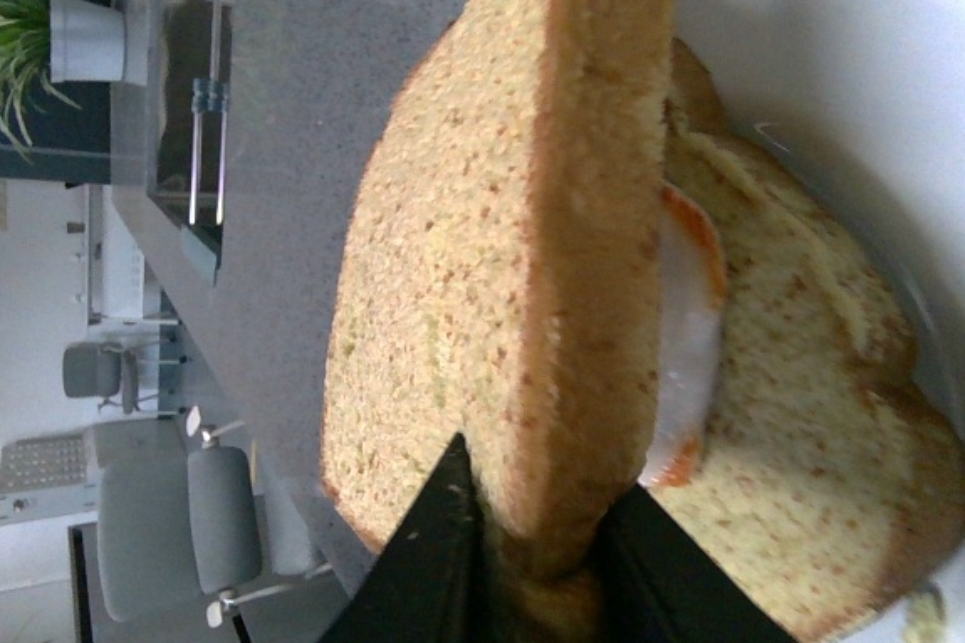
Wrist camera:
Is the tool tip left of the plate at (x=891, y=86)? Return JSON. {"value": true}
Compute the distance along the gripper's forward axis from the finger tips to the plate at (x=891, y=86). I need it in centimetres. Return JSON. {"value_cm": 4.5}
